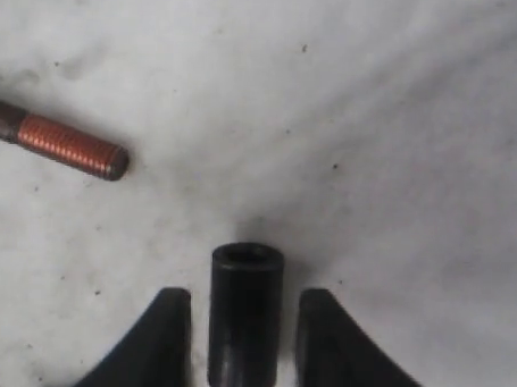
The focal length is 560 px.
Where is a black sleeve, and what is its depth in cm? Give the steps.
Location: (244, 318)
Endpoints: (209, 319), (280, 322)
Size in the image = √((280 - 209)² + (322 - 319)²) = 71 px
Physical size ≈ 1.8 cm
Distance from the camera = focal length × physical size / size in the image = 560 × 1.8 / 71 = 14.2 cm
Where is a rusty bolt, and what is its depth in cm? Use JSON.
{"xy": [9, 131], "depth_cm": 14.5}
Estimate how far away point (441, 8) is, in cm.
12.5
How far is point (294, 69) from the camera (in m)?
0.135
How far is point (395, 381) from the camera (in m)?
0.082
